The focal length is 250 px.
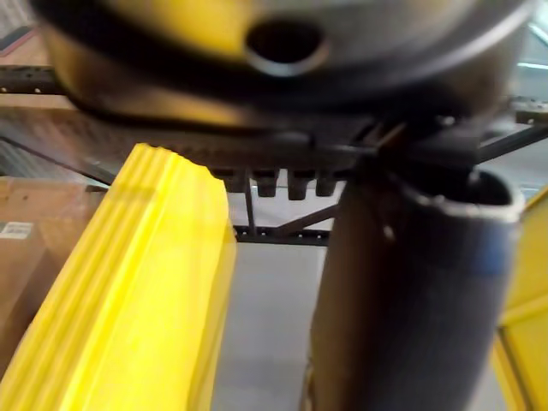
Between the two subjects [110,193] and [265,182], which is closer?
[265,182]

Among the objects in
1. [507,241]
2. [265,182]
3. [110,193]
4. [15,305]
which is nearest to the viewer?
[507,241]

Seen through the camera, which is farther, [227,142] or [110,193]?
[110,193]

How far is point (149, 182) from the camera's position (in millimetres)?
239

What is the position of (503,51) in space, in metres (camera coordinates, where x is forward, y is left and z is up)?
(0.045, -0.039, 0.030)

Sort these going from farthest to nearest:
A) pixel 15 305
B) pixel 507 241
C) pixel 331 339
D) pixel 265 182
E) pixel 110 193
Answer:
pixel 15 305 > pixel 110 193 > pixel 265 182 > pixel 331 339 > pixel 507 241

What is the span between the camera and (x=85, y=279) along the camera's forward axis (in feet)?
0.624

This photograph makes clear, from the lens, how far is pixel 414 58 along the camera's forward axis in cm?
4.5

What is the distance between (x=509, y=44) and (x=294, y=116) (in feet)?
0.128

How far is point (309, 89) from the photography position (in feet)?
0.154

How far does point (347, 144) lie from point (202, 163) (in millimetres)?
40

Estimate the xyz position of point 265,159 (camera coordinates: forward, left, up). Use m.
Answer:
(0.067, 0.005, 0.016)

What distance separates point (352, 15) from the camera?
4.1 centimetres

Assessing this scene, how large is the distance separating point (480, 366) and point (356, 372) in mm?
26

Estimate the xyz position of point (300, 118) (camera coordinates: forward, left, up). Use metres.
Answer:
(0.050, -0.003, 0.020)

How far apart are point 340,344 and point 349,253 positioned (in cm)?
2.3

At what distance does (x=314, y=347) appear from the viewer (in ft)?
0.259

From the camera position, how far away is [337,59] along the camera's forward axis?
0.045m

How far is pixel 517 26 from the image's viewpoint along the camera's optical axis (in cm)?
4.2

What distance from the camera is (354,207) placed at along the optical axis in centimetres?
6.3

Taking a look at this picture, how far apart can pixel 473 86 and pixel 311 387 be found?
3.59 inches

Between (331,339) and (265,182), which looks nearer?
(331,339)
